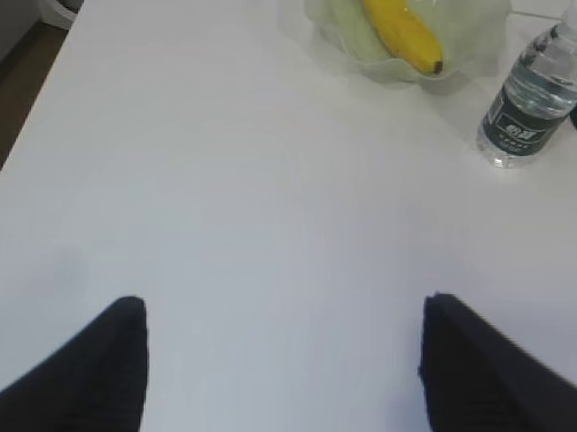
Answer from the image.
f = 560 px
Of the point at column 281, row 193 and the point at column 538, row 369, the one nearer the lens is the point at column 538, row 369.
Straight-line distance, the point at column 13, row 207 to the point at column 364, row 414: 33.8 cm.
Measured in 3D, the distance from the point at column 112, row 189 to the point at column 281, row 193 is 15.2 cm.
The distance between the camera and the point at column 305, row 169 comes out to 53.0 cm.
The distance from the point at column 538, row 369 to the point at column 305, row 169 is 44.7 cm.
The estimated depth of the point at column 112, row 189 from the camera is 50.5 cm.
